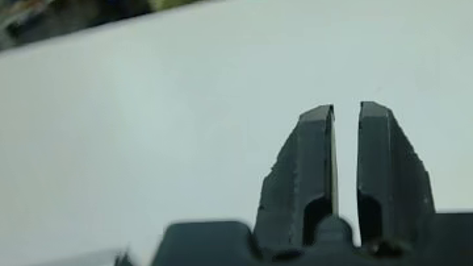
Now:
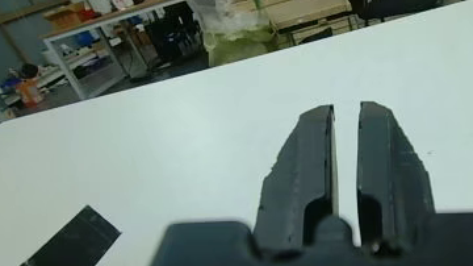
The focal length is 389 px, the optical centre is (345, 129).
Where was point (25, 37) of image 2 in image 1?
out of view
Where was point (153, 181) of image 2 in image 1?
[78, 134]
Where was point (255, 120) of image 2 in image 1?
[197, 69]
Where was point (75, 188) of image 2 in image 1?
out of view
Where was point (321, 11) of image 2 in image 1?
out of view
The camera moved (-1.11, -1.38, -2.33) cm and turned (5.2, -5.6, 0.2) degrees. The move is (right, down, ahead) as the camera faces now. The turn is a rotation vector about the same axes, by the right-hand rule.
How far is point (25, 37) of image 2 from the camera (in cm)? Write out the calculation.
In image 1: out of view, so can't triangulate
Depth ≈ 388.7 cm
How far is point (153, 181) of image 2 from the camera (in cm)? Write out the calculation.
In image 1: (78, 134)
Lens distortion: small
With the camera's turn undone = (78, 134) rotated by (-5.2, 5.6, -0.2) degrees = (129, 169)
Shift in x = 129 - 153 = -24 px
Pixels from centre = 129 - 345 = -216 px
Depth = (focal length * move right - pixels from centre * move ahead) / shift = (389 * (-1.11) - (-216) * (-2.33)) / (-24) = (-431.79 - 503.28) / (-24) = -935.07 / (-24) = 39.0 cm
